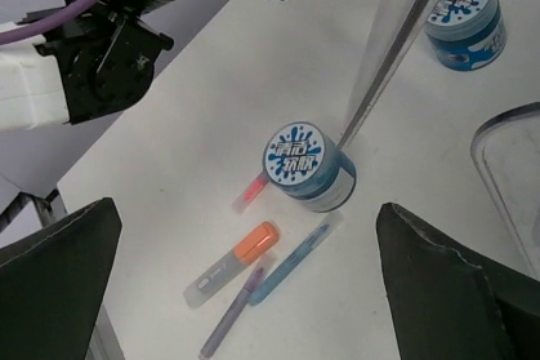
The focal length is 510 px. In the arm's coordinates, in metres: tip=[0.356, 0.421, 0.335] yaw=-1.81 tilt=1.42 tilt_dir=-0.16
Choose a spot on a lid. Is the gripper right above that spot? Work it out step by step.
Lid: pixel (464, 9)
Going straight down, the gripper lands at: (456, 352)
Offset right in the image ≈ 0.066 m
Offset up in the image ≈ 0.251 m
Image right, in the arm's axes = (cos(yaw), sin(yaw)) = (cos(-1.81), sin(-1.81)) = (-0.237, -0.972)
Image up, in the arm's axes = (-sin(yaw), cos(yaw)) = (0.972, -0.237)
Move = offset right * image right + offset up * image up = 0.066 * (-0.237, -0.972) + 0.251 * (0.972, -0.237) = (0.228, -0.124) m
New position = tip + move = (0.356, 0.421) + (0.228, -0.124) = (0.584, 0.297) m
Distance to move = sqrt(0.228^2 + (-0.124)^2) = 0.260 m
Lined up (within 0.02 m)? 0.260 >= 0.02, so no
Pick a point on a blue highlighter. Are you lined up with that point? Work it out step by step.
Blue highlighter: pixel (333, 221)
Going straight down, the gripper lands at: (456, 352)
Offset right in the image ≈ -0.091 m
Offset up in the image ≈ 0.123 m
Image right, in the arm's axes = (cos(yaw), sin(yaw)) = (cos(-1.81), sin(-1.81)) = (-0.237, -0.972)
Image up, in the arm's axes = (-sin(yaw), cos(yaw)) = (0.972, -0.237)
Move = offset right * image right + offset up * image up = -0.091 * (-0.237, -0.972) + 0.123 * (0.972, -0.237) = (0.141, 0.059) m
New position = tip + move = (0.356, 0.421) + (0.141, 0.059) = (0.497, 0.480) m
Distance to move = sqrt(0.141^2 + 0.059^2) = 0.153 m
Lined up (within 0.02 m)? 0.153 >= 0.02, so no
